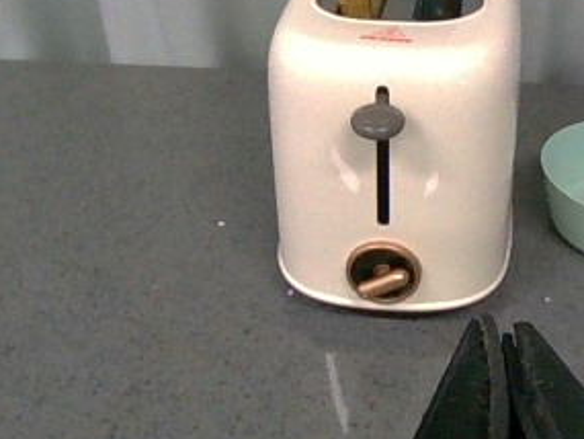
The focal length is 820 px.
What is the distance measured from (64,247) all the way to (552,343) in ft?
1.00

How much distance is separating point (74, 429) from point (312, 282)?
13.5cm

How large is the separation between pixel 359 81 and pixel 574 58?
1.270 feet

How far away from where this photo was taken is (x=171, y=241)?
0.54 metres

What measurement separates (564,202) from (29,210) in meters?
0.35

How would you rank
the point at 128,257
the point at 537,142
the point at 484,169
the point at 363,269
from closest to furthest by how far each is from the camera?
the point at 484,169 < the point at 363,269 < the point at 128,257 < the point at 537,142

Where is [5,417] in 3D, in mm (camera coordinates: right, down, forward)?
(-137, 96, 428)

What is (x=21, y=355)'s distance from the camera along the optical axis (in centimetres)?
46.3

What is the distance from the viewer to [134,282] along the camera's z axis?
50.6 cm

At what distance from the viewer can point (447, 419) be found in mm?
78

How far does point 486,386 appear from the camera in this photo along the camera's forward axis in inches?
3.23

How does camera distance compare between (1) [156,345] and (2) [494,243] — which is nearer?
(2) [494,243]

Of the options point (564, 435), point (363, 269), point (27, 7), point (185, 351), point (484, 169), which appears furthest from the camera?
point (27, 7)

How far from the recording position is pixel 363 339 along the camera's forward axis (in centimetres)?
44.9

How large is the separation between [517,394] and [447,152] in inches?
12.13

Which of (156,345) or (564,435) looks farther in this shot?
(156,345)

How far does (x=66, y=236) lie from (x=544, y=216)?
31.0cm

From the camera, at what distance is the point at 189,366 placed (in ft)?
1.46

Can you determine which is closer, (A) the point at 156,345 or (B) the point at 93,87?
(A) the point at 156,345

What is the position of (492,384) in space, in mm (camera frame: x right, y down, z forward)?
(20, 17, 82)

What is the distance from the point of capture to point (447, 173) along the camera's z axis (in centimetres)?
38.8

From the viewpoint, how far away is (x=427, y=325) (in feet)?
1.49

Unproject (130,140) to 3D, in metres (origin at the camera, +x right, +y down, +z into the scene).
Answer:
(-0.123, -0.062, 0.656)
